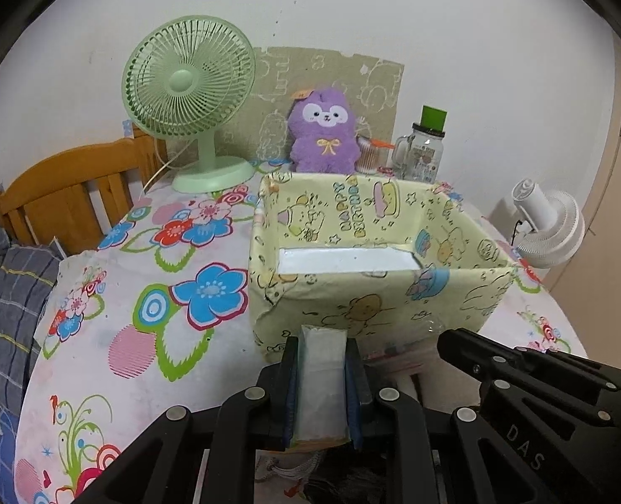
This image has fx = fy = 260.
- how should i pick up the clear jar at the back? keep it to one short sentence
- grip it gently but firmly around the body and keep it upright, since it might be breakable.
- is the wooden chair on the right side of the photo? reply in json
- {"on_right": false, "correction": "the wooden chair is on the left side of the photo"}
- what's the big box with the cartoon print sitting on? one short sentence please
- it's sitting on a table covered with a flowery cloth.
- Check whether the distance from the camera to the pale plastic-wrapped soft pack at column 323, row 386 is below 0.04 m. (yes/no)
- No
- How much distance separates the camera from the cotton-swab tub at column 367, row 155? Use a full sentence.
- Seen from the camera, the cotton-swab tub at column 367, row 155 lies at a depth of 0.531 m.
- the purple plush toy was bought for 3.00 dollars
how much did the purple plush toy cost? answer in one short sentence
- the purple plush toy cost 3.00 dollars.
